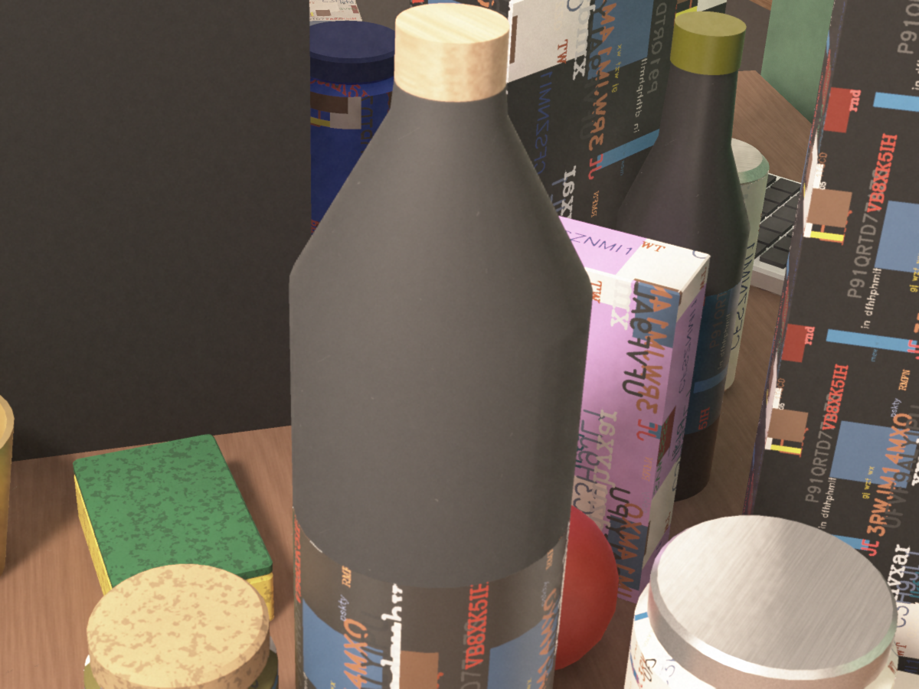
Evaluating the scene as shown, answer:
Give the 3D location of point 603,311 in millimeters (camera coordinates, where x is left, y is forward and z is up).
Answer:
(-57, 613, 13)

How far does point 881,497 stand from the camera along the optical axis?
0.604 metres

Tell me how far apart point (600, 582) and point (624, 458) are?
59 mm

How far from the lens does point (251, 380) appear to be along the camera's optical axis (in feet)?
2.497

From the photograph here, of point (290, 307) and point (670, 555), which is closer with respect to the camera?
point (290, 307)

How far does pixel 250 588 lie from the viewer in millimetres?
498

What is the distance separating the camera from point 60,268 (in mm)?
700

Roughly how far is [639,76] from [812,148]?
199 mm

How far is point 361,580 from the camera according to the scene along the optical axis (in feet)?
1.482

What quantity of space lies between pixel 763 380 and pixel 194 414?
308 millimetres

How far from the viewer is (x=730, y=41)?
635mm

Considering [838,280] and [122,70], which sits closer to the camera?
[838,280]

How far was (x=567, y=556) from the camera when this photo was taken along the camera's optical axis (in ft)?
1.981

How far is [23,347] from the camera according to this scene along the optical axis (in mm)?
715

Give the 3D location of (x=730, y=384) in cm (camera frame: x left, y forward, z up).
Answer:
(-14.6, 82.3, -2.2)

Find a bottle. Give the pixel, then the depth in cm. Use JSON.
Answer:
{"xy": [436, 388], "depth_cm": 41.0}

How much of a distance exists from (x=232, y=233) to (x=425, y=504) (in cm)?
31.6
